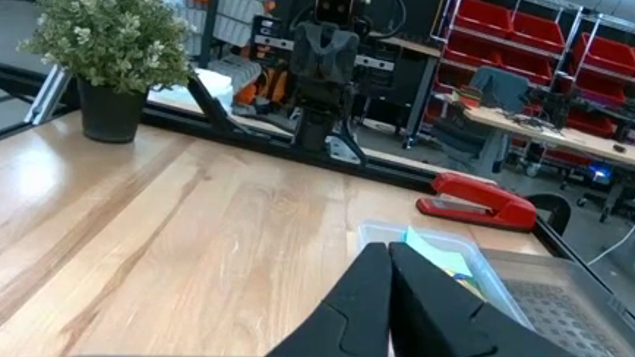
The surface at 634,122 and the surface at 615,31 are 89 cm apart.
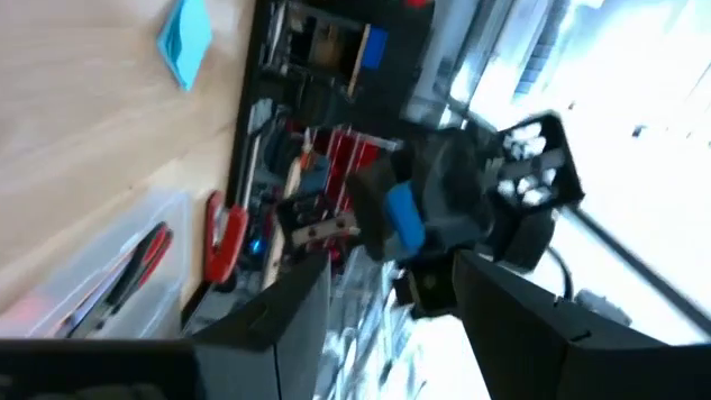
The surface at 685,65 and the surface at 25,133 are 340 cm apart.
